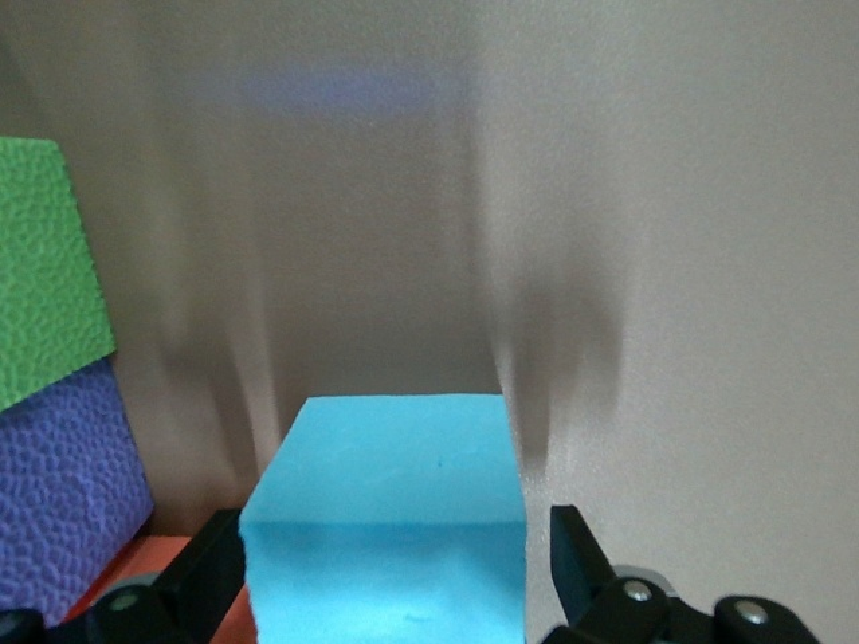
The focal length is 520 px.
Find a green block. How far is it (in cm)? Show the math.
Position in the image: (47, 270)
Edges: (57, 145), (57, 380)
Apparent span = 380 − 145 = 235 px
Physical span ≈ 6.5 cm
Distance = focal length × physical span ÷ apparent span = 520 × 6.5 ÷ 235 = 14.4 cm
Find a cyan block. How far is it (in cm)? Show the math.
Position in the image: (388, 517)
Edges: (240, 519), (524, 519)
Apparent span = 524 − 240 = 284 px
Physical span ≈ 6.0 cm
Distance = focal length × physical span ÷ apparent span = 520 × 6.0 ÷ 284 = 11.0 cm
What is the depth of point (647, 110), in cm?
13.7
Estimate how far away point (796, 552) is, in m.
0.18
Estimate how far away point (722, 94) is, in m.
0.14
